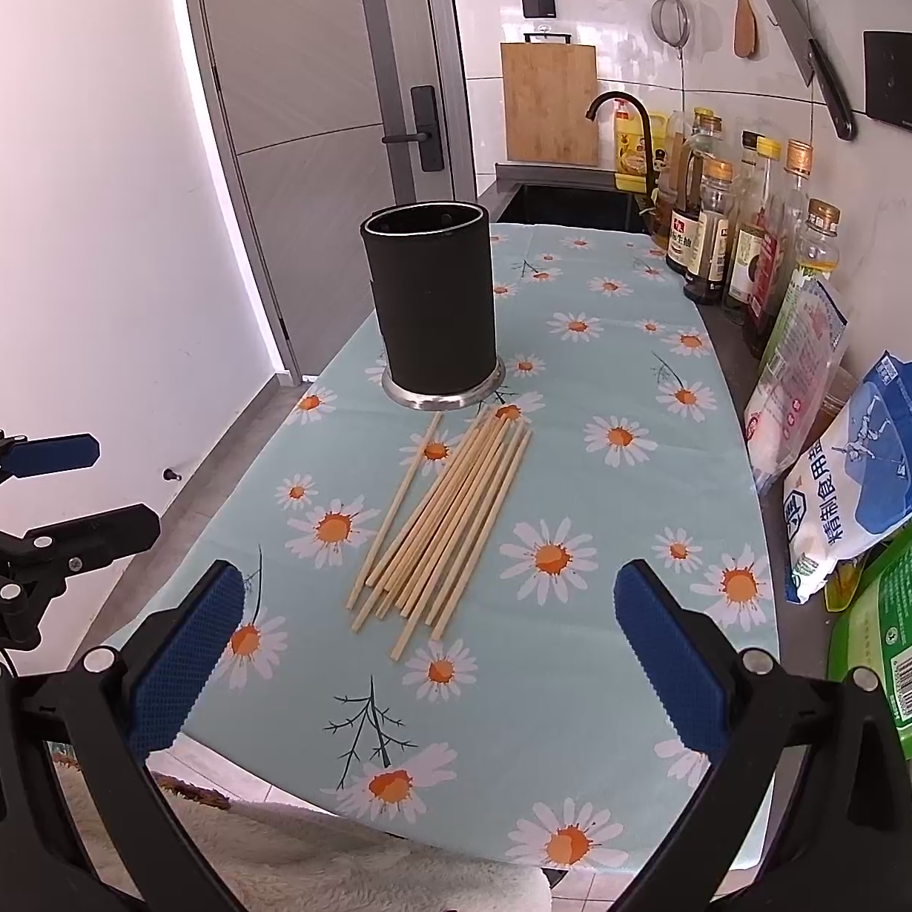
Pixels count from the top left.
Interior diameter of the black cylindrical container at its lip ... 9.8 centimeters
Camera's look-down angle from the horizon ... 45 degrees
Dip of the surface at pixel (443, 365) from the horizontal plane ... 89 degrees
